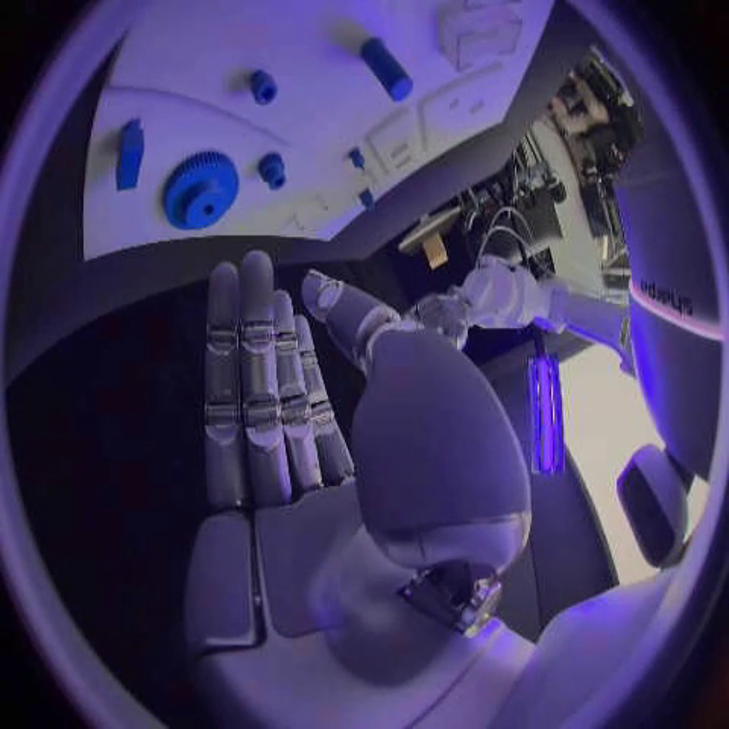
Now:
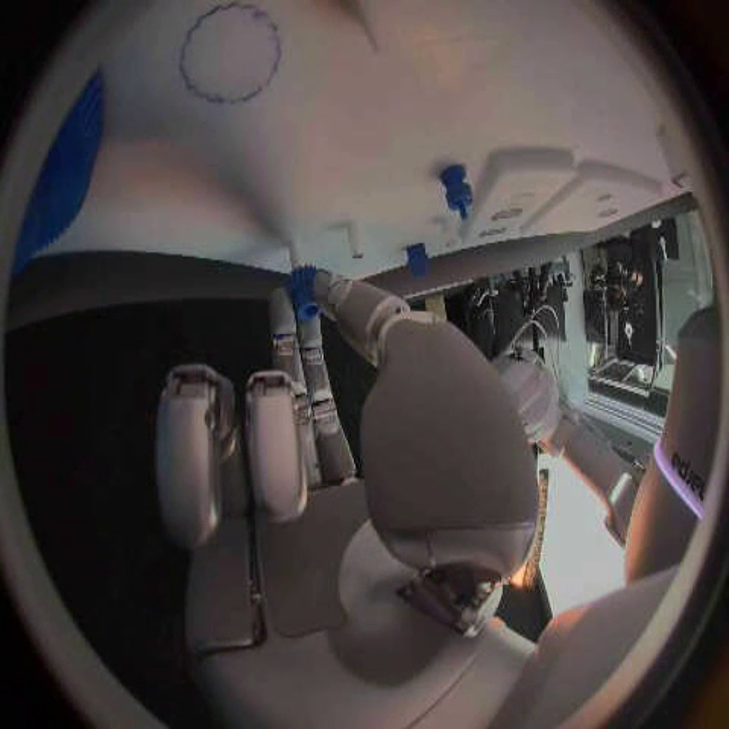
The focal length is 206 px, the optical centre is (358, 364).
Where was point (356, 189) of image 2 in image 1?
[315, 180]
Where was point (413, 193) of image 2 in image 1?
[342, 169]
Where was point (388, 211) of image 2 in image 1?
[335, 182]
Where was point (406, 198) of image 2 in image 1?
[340, 173]
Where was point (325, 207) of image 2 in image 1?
[305, 193]
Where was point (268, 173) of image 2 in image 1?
[280, 189]
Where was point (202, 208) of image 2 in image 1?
[256, 210]
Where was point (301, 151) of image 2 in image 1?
[290, 177]
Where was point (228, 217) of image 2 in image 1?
[266, 211]
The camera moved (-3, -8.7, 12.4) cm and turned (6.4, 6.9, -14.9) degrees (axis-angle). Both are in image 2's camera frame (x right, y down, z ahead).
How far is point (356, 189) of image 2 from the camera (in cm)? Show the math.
Match in image 1: (315, 180)
Lens distortion: too large to triangulate
Depth ≈ 8.8 cm
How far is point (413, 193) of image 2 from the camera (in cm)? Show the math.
Match in image 1: (342, 169)
Lens distortion: too large to triangulate
Depth ≈ 9.9 cm
